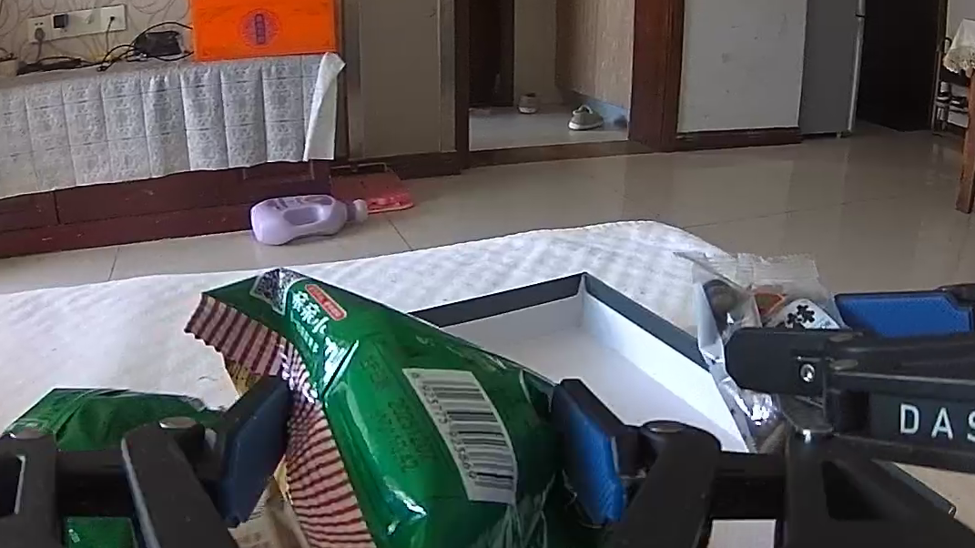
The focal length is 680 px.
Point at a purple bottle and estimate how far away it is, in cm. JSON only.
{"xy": [279, 218], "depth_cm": 186.7}
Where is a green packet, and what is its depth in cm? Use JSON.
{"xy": [421, 465], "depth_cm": 11.2}
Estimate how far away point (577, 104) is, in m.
3.784
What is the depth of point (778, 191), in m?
2.390
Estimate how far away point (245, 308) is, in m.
0.155
